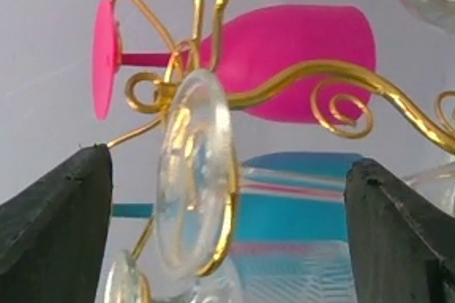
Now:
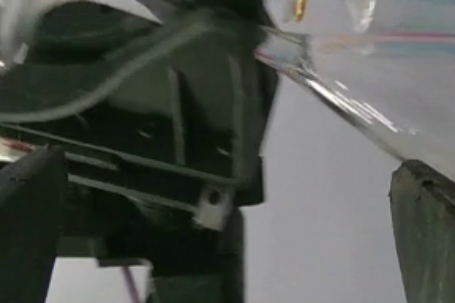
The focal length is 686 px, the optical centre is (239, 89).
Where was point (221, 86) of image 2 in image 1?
moved
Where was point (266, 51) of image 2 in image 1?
moved
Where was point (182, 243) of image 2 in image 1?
out of view
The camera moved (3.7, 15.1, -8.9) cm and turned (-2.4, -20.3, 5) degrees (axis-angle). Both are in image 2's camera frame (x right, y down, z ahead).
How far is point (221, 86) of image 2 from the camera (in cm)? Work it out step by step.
In image 1: it moved, so can't triangulate
Depth by eye ≈ 21.0 cm
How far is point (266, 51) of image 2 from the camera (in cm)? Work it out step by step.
In image 1: it moved, so can't triangulate
Depth by eye ≈ 20.3 cm
